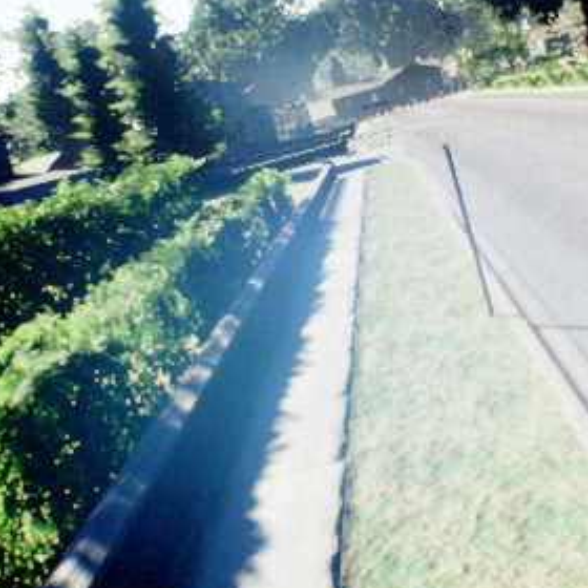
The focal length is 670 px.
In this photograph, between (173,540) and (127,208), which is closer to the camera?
(173,540)

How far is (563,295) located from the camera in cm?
870

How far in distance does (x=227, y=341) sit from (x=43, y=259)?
23.3 ft

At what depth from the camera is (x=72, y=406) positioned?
20.2ft

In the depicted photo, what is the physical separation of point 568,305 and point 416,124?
44.4m

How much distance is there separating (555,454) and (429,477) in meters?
0.99

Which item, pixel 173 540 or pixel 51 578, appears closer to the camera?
pixel 51 578

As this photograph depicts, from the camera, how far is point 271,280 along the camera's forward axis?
11536mm

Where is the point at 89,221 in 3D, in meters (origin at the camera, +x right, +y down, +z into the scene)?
(-4.54, -1.73, 15.24)

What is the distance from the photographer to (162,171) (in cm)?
1351

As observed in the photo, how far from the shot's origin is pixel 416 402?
696 centimetres

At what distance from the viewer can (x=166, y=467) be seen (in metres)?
6.03

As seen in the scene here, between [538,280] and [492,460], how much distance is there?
179 inches

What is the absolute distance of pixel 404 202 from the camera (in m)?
18.0

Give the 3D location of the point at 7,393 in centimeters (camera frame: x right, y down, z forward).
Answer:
(-210, 67, 535)

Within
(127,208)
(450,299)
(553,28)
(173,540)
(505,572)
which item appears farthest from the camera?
(553,28)

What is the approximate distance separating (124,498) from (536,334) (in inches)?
189

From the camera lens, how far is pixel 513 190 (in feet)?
52.2

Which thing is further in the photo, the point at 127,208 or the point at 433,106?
the point at 433,106

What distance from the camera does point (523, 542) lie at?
4.69m

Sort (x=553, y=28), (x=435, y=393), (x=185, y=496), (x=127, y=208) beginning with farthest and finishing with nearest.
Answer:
(x=553, y=28)
(x=127, y=208)
(x=435, y=393)
(x=185, y=496)

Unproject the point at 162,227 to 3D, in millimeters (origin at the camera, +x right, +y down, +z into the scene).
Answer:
(-2596, -1420, 13614)

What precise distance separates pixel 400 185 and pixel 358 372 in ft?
46.2
